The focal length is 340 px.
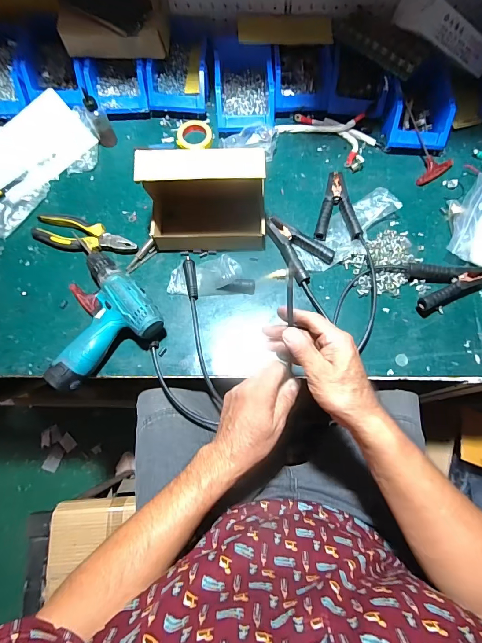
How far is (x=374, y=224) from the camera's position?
2.125 feet

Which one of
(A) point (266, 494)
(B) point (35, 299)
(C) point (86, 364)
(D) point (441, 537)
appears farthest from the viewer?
(B) point (35, 299)

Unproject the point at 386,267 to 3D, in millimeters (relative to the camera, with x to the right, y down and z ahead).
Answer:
(266, -98, 619)

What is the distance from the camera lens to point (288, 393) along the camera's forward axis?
0.432m

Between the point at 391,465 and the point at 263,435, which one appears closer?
the point at 391,465

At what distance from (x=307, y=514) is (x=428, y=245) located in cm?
51.6

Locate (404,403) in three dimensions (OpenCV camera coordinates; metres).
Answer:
(0.287, 0.144, 0.588)

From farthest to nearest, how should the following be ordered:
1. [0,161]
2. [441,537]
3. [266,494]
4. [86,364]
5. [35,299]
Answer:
1. [0,161]
2. [35,299]
3. [86,364]
4. [266,494]
5. [441,537]

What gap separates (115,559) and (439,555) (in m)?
0.328

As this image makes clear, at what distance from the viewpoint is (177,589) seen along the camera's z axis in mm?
283

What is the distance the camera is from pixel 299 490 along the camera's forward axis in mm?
504

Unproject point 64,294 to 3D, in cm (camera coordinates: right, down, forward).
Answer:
(-31.3, -4.8, 62.5)

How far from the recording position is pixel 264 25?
0.700 metres

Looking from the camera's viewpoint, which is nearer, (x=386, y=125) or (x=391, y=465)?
(x=391, y=465)

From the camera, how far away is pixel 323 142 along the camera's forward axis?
2.357 ft

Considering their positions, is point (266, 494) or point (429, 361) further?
point (429, 361)

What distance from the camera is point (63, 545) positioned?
622 mm

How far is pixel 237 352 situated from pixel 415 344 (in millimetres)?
305

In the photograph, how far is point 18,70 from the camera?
68.7 centimetres

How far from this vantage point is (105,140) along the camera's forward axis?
70.9 cm

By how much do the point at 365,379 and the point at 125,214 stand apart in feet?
1.798

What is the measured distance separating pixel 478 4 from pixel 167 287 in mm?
813

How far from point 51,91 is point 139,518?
80.9cm
